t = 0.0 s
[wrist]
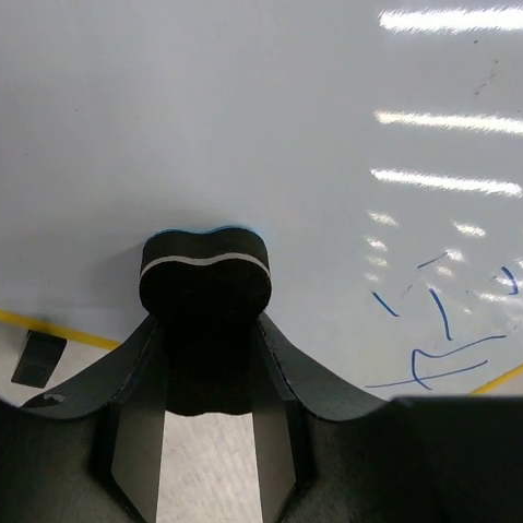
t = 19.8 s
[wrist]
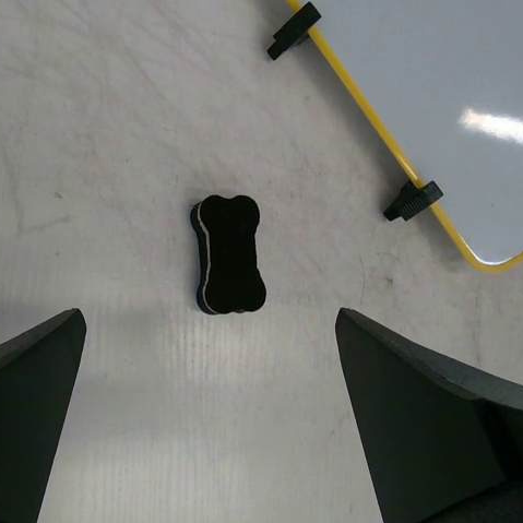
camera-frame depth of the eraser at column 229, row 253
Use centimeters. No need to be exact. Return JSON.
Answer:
{"value_cm": 25}
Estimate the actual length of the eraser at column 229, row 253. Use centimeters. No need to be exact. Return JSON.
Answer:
{"value_cm": 7}
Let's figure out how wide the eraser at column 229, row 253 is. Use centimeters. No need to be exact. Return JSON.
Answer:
{"value_cm": 3}
